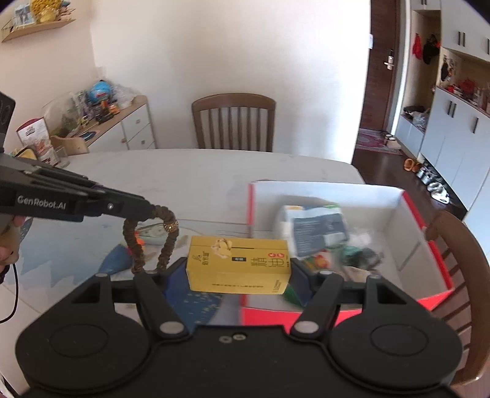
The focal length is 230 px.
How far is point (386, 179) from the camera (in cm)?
183.5
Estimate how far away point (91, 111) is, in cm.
102.1
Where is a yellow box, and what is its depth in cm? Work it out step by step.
Pixel: (240, 265)
Opposite edges: (187, 263), (290, 267)
Size in the image = sqrt((290 - 187)^2 + (267 - 263)^2) = 103 px
Real size: about 5.9 cm
Depth = focal length * real size / size in the image = 230 * 5.9 / 103 = 13.2 cm
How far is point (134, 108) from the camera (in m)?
1.096
